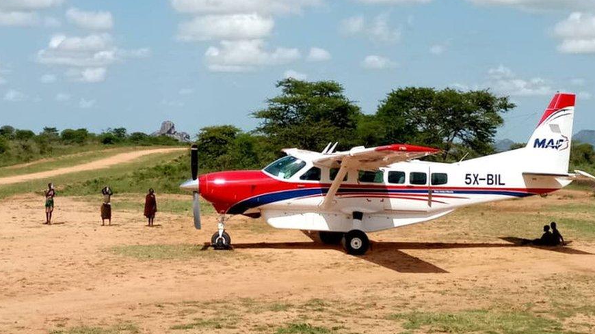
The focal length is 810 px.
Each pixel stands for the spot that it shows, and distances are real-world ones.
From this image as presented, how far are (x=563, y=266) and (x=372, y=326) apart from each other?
25.8 ft

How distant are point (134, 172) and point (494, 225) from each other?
2950 centimetres

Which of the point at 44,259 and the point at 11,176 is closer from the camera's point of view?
the point at 44,259

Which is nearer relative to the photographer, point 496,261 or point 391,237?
point 496,261

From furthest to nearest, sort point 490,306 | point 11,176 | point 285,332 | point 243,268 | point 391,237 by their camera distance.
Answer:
point 11,176
point 391,237
point 243,268
point 490,306
point 285,332

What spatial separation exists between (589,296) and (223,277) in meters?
6.90

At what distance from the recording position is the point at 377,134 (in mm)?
47634

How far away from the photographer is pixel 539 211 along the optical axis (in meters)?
30.7

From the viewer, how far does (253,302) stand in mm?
13690

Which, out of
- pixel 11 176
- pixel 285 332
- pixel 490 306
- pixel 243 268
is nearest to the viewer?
pixel 285 332

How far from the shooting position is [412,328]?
38.7 ft

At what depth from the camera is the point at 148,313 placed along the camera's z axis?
12536 millimetres

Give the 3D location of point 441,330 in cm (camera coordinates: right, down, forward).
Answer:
(207, 236, 1164)

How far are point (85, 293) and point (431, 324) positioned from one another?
6101 mm

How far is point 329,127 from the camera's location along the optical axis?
4885 centimetres

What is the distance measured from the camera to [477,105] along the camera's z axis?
48.7m

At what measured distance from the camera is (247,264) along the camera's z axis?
17780 millimetres

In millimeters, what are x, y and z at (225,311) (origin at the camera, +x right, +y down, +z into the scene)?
(-1149, 2299, 12865)

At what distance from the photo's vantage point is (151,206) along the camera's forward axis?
2410 centimetres

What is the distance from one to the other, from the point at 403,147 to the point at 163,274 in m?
5.44

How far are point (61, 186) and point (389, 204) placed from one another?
24.2 metres

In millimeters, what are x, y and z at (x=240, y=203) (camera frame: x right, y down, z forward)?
(-1361, 864, 19248)

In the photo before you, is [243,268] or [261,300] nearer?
[261,300]
